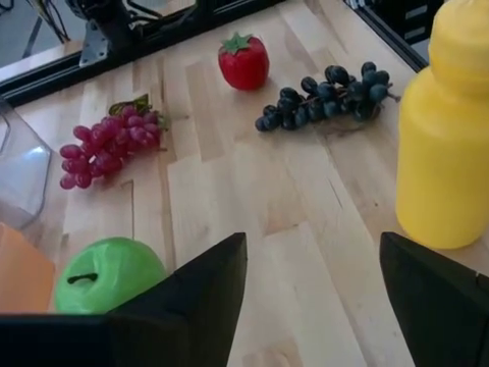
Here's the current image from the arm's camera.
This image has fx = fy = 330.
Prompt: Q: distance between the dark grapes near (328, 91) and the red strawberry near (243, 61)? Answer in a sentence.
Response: The dark grapes near (328, 91) and the red strawberry near (243, 61) sit about 11.7 cm from each other.

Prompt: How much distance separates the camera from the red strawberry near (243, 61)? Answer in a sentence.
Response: The depth of the red strawberry near (243, 61) is 39.9 cm.

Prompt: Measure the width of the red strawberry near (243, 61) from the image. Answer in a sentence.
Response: A grasp on the red strawberry near (243, 61) requires a jaw opening of about 6.4 cm.

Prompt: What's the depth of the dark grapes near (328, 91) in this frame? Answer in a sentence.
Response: The range from the camera to the dark grapes near (328, 91) is 35.5 cm.

